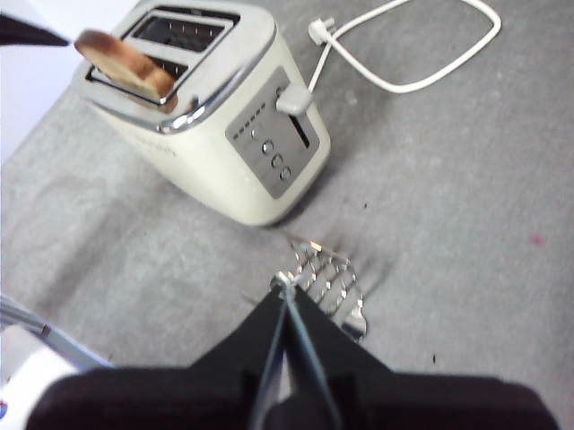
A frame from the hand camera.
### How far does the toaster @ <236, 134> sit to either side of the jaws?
Left by 5.0 cm.

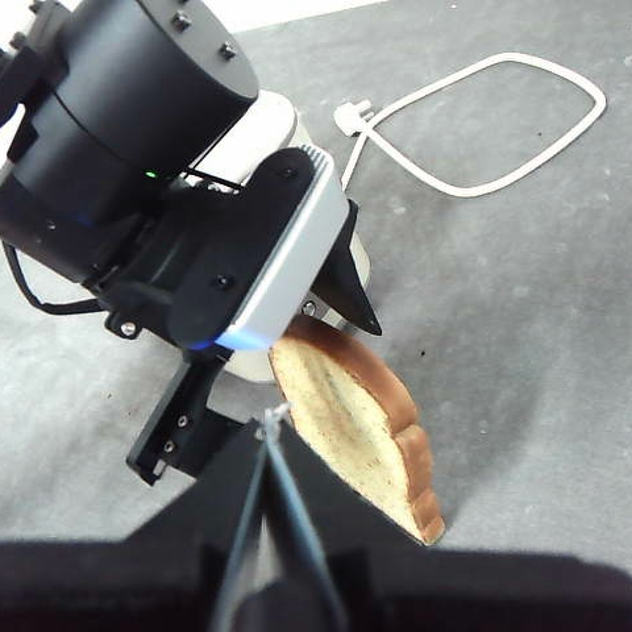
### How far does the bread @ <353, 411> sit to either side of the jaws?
Right by 4.0 cm.

